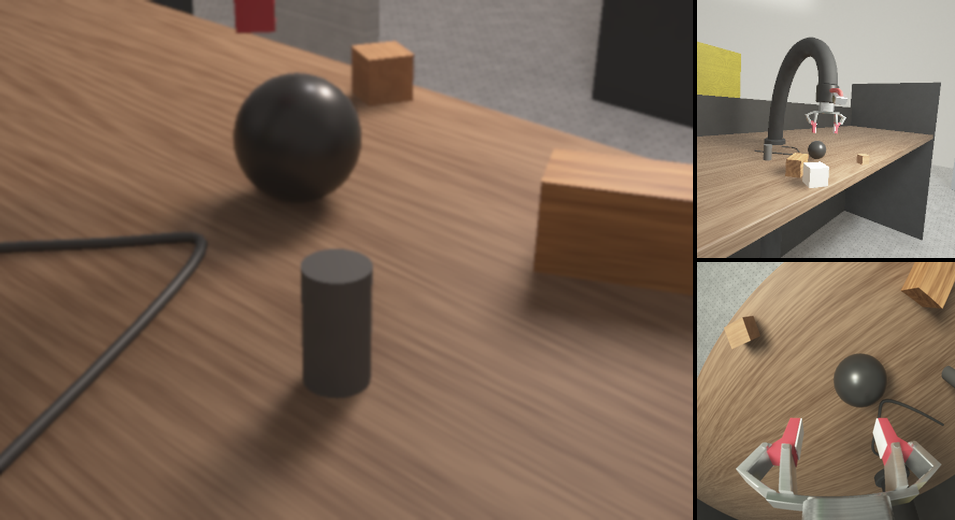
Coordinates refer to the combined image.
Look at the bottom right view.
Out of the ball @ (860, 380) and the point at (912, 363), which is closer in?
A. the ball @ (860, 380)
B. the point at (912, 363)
A
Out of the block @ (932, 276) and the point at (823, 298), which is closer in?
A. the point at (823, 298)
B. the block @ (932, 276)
B
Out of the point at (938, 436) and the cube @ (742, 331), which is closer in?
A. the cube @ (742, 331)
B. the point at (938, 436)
A
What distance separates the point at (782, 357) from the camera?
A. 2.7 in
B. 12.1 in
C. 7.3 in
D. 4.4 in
C
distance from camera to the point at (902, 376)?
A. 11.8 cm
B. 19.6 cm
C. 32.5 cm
B
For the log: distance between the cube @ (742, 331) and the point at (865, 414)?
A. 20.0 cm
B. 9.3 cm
A
